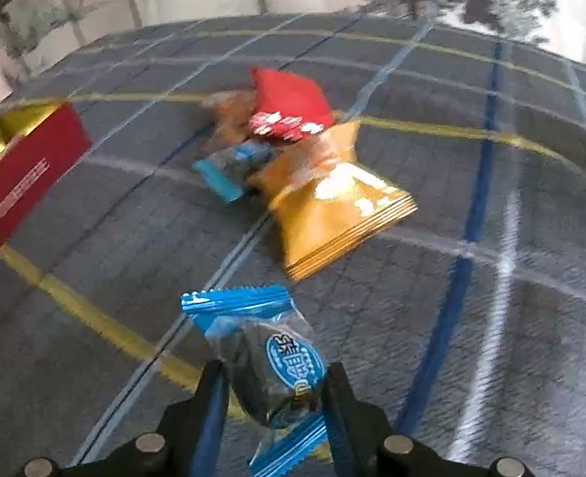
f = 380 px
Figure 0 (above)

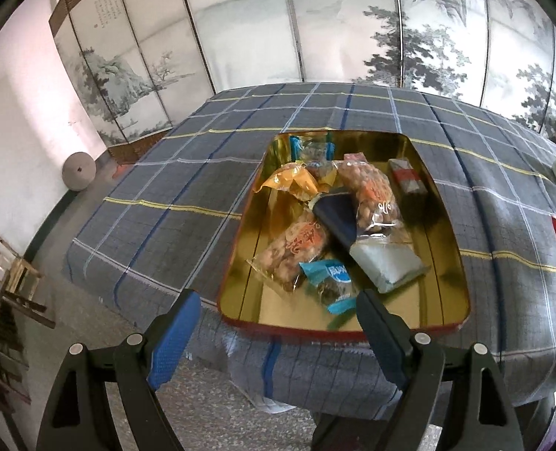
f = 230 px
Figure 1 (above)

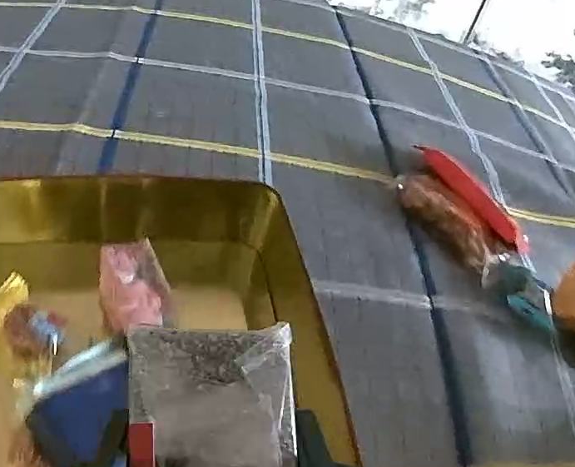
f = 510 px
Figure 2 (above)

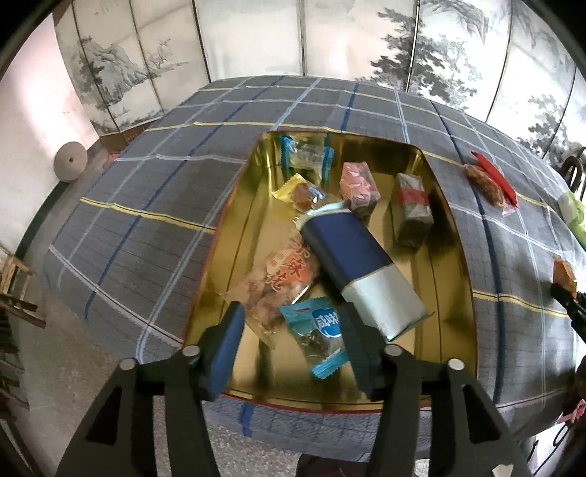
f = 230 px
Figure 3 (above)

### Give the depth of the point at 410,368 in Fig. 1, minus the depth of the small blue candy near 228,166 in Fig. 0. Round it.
-15 cm.

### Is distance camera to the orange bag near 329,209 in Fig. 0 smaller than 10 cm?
No.

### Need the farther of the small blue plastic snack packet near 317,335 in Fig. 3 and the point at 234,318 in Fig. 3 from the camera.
The small blue plastic snack packet near 317,335 in Fig. 3.

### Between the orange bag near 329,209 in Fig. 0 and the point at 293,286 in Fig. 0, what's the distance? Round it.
4 cm.

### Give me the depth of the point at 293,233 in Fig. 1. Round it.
20 cm.

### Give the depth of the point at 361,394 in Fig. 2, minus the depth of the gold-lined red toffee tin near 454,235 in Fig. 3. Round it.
11 cm.

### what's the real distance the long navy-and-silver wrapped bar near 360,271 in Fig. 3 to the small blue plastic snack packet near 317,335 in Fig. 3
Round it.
5 cm.

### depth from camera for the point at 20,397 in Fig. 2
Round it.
17 cm.

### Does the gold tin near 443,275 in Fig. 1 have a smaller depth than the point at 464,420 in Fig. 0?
No.

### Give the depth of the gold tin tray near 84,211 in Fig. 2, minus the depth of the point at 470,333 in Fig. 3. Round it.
14 cm.

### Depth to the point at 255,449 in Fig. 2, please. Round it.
10 cm.

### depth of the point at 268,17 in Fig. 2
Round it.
53 cm.

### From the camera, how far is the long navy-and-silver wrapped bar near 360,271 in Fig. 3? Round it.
15 cm.

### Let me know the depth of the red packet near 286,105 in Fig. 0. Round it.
25 cm.

